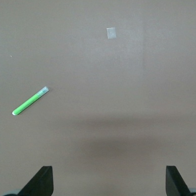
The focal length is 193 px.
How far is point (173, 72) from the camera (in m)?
0.561
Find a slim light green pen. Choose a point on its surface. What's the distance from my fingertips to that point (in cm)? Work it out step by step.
Where the fingertips would meet: at (109, 170), depth ≈ 16.4 cm
Slim light green pen: at (30, 101), depth ≈ 57.0 cm
Forward = object depth - fingertip depth = 57.0 - 16.4 = 40.6 cm
Right of the fingertips ≈ -26.2 cm
Down from the fingertips ≈ -5.2 cm
Distance = sqrt(forward^2 + right^2 + down^2) = sqrt(40.6^2 + (-26.2)^2 + (-5.2)^2) = 48.6 cm
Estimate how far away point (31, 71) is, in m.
0.563
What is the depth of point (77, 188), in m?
0.615
